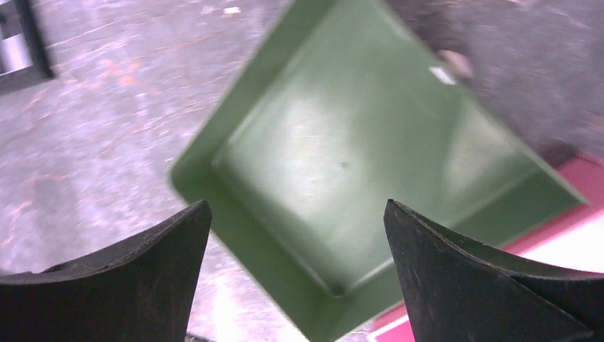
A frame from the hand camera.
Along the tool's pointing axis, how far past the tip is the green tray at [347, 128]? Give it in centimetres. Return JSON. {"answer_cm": 9.6}
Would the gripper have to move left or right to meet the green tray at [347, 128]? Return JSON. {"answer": "right"}
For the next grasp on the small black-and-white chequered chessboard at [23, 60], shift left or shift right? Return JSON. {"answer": "left"}
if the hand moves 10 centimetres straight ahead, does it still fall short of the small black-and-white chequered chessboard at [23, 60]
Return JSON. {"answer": true}
